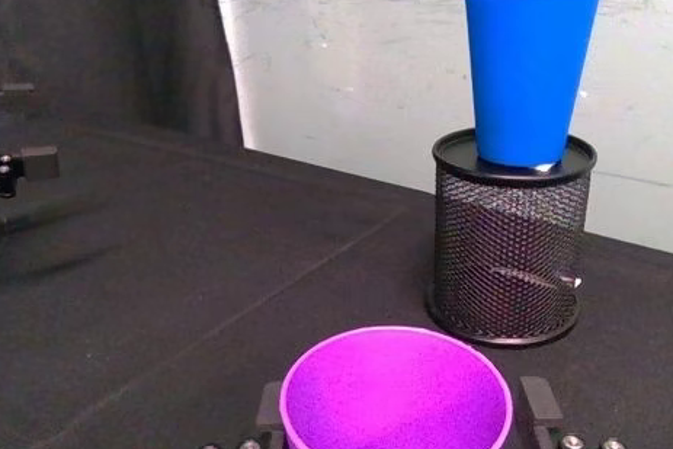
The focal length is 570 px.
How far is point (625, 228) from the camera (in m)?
0.70
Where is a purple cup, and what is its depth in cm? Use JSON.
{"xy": [396, 413], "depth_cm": 16.8}
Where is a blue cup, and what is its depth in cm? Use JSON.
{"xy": [528, 32], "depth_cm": 25.4}
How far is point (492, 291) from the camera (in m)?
0.30
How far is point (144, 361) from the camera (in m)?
0.30
